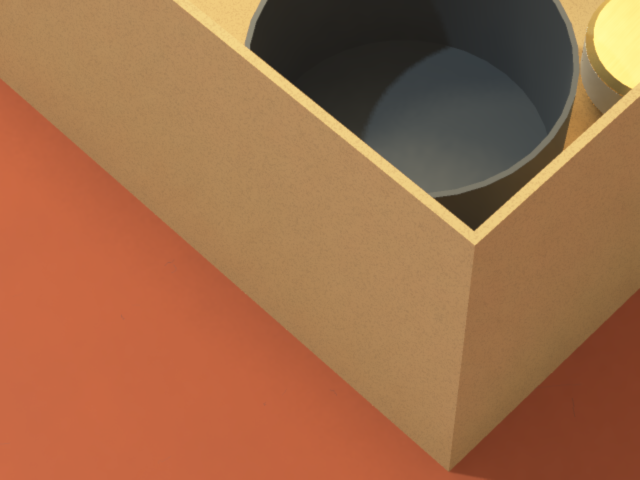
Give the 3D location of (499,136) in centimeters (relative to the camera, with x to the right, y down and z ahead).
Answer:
(9.9, -5.7, 104.8)

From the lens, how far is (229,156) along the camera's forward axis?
35.35 inches

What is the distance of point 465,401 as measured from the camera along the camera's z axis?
89.5cm

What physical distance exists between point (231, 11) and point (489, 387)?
307 mm

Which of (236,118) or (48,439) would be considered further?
(48,439)

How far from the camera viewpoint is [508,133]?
1.049 metres

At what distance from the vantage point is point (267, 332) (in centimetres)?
99.4

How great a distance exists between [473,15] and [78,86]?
222mm

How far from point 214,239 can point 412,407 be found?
0.141 m

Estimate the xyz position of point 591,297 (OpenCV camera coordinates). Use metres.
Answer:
(0.135, 0.029, 0.945)

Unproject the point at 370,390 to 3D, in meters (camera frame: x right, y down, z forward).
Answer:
(0.025, 0.076, 0.960)

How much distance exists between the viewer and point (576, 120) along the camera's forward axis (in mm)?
1057

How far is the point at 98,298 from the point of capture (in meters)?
1.005

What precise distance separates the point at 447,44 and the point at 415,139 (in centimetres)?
6.7

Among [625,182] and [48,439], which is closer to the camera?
[625,182]

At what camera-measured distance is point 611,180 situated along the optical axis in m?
0.846

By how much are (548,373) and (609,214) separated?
0.420 feet

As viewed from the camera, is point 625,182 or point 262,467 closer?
point 625,182

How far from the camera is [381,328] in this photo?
895 mm

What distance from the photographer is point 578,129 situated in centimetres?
105.4

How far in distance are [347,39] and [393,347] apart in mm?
238
